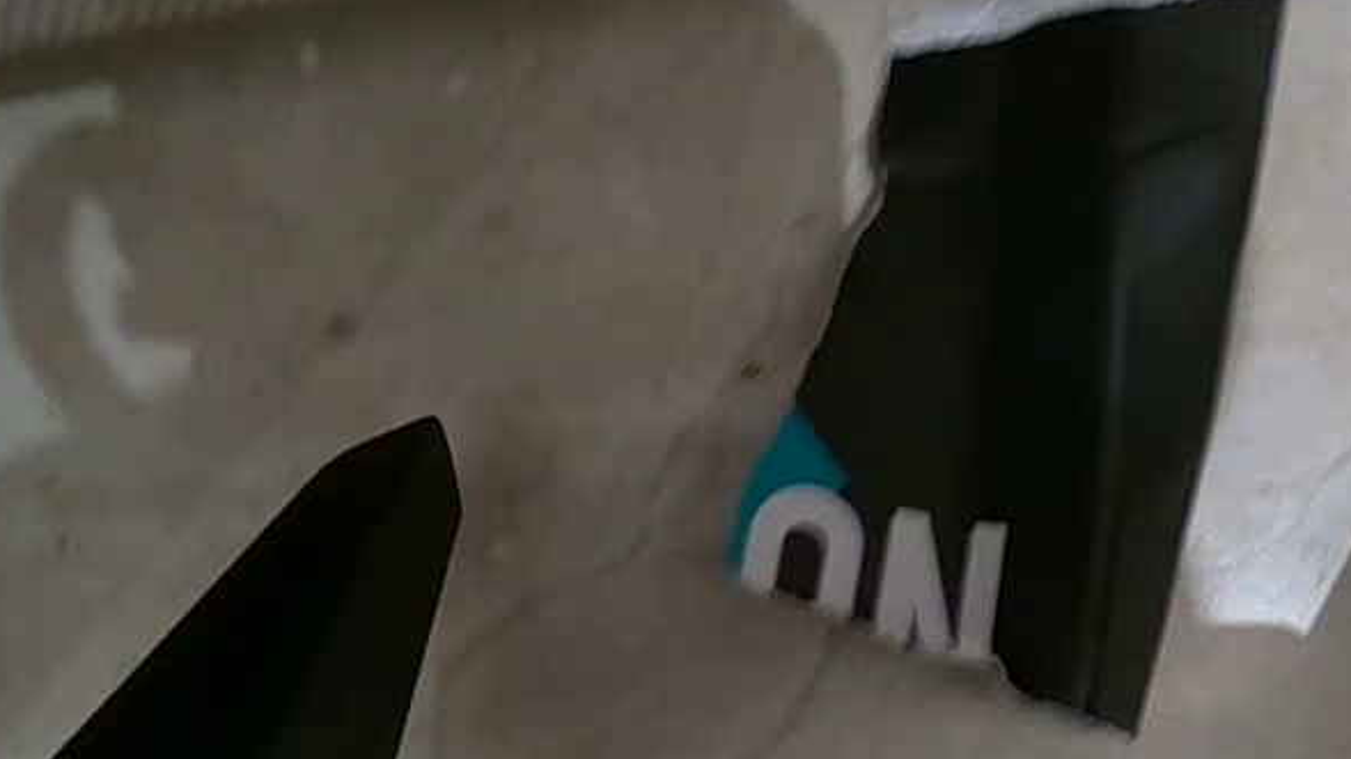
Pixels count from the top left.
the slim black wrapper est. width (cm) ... 3.3
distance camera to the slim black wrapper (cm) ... 12.6
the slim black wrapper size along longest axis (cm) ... 5.3
